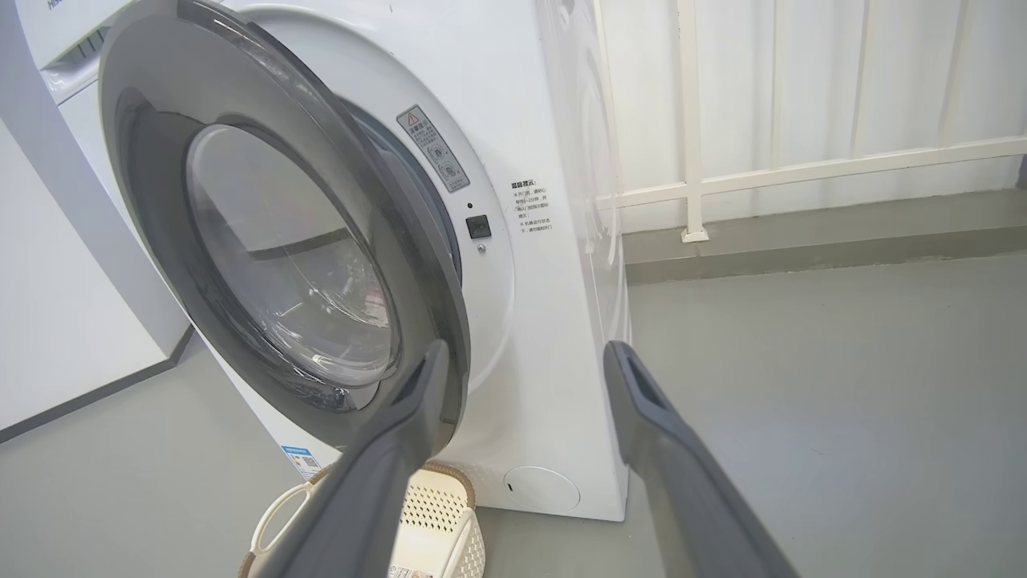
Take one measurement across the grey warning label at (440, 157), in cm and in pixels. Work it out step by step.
Actual size ≈ 7.8 cm
Edge pixels: (406, 110), (462, 187)
Size in pixels = √((462 − 406)² + (187 − 110)²) = 95 px
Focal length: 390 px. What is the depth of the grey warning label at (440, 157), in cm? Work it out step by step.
Depth = focal length × actual size ÷ size in pixels = 390 × 7.8 ÷ 95 = 32.0 cm
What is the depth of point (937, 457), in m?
0.48
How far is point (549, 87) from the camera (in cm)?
28.1
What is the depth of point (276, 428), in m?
0.62
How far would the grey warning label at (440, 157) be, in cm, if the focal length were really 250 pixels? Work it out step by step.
Depth = focal length × actual size ÷ size in pixels = 250 × 7.8 ÷ 95 = 20.5 cm
